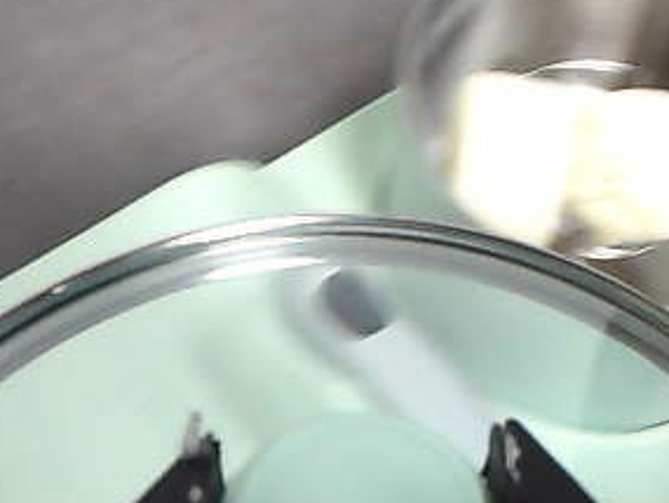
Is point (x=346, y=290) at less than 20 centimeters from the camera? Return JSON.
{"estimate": false}
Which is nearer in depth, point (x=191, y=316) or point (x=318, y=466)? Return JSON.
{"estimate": "point (x=318, y=466)"}
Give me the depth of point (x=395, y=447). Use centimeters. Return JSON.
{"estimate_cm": 10.7}
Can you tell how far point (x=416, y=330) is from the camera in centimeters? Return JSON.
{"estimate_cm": 31.0}
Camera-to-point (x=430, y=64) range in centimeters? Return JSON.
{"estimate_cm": 34.7}
